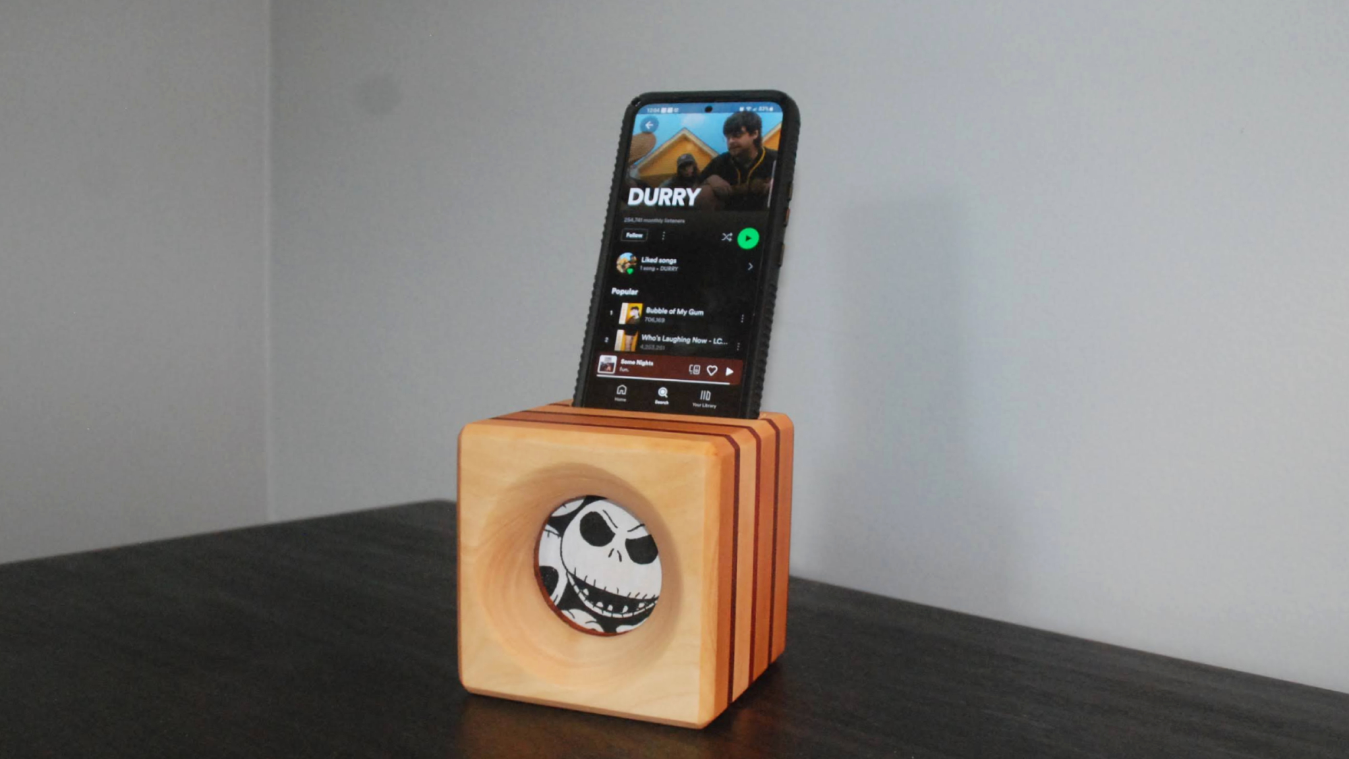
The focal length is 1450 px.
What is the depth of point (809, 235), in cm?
91.8
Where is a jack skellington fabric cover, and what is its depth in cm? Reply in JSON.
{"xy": [599, 566], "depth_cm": 62.2}
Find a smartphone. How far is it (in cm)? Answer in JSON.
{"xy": [689, 256], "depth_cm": 68.1}
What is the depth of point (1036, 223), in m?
0.814
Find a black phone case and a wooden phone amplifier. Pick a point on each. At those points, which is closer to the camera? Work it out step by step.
Black phone case: at (774, 233), depth ≈ 67.0 cm
Wooden phone amplifier: at (688, 527), depth ≈ 58.0 cm
Depths: 58.0 < 67.0
Closer to the camera: wooden phone amplifier
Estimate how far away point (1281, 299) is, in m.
0.736
